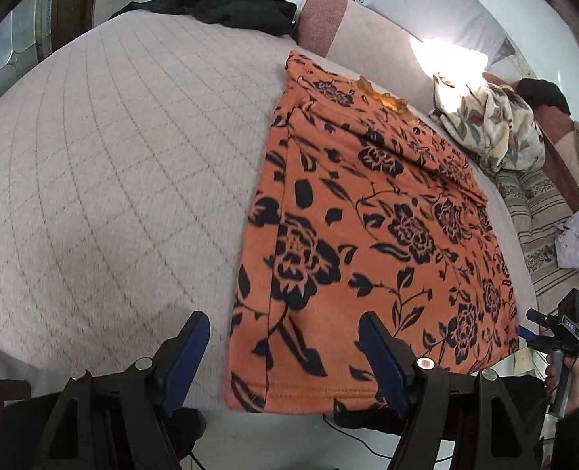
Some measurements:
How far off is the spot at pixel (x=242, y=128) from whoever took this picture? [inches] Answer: 8.8 inches
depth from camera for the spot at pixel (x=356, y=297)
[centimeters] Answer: 17.4 centimeters
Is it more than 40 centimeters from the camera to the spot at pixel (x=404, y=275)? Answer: no
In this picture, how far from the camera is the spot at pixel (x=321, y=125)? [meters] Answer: 0.253 meters
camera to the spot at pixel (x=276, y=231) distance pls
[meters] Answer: 0.170 meters
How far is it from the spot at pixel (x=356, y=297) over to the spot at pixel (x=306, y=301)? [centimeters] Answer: 4.2 centimeters
